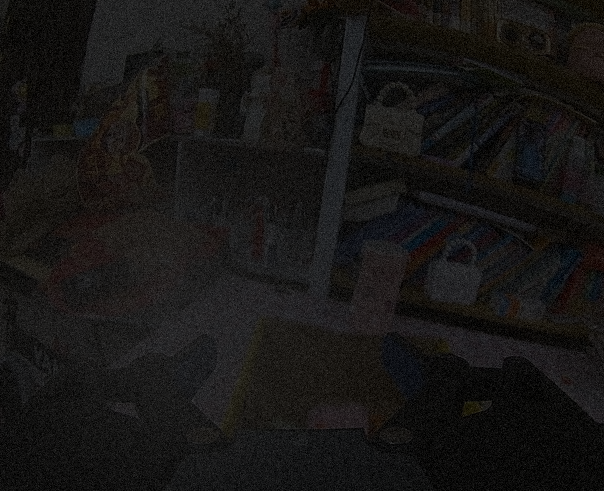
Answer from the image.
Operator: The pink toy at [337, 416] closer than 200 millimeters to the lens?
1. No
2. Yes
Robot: 1.
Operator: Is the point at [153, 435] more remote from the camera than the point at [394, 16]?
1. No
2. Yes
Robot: 1.
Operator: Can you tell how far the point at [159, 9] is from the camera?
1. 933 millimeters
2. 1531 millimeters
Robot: 1.
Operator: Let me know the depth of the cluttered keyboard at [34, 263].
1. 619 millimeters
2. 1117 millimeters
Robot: 1.
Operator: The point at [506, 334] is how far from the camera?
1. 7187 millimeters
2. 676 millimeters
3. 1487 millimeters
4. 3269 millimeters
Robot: 2.
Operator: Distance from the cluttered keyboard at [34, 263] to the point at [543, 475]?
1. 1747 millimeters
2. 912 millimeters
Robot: 2.
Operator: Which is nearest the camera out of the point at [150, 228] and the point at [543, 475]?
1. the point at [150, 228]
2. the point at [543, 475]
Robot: 2.
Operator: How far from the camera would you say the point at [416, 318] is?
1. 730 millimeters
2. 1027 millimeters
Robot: 1.
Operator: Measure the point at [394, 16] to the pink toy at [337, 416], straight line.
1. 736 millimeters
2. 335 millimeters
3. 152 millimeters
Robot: 1.
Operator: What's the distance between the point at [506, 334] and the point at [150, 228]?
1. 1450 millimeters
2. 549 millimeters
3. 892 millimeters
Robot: 3.
